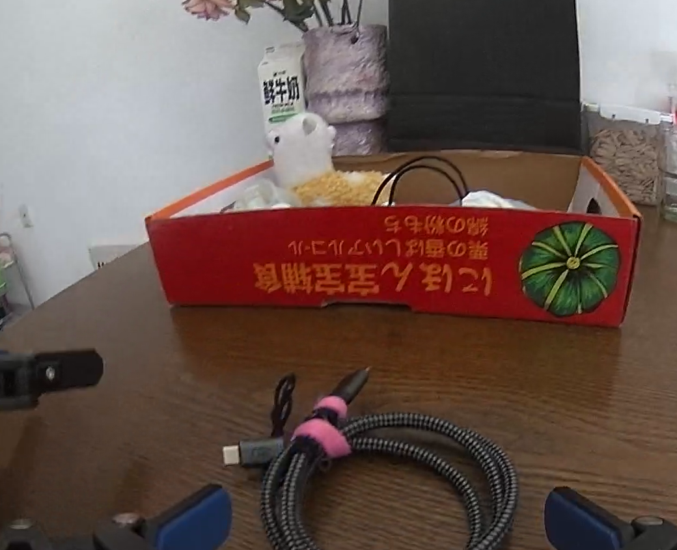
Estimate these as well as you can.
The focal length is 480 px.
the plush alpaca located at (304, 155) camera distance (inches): 17.5
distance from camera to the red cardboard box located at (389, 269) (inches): 11.5
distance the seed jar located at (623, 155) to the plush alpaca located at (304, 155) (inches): 15.3
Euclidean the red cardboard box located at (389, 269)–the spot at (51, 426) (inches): 8.8
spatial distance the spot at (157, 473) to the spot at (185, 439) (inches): 1.0
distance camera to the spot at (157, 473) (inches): 7.6
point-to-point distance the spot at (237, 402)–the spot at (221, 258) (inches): 4.8
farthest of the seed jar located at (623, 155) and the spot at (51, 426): seed jar located at (623, 155)
